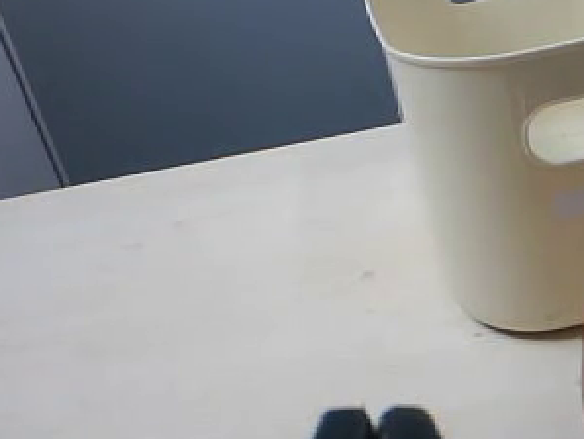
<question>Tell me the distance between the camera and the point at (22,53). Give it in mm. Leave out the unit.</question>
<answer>1091</answer>
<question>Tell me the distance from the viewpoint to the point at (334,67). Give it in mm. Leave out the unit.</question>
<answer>1086</answer>
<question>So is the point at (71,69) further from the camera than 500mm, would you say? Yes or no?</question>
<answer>Yes.</answer>
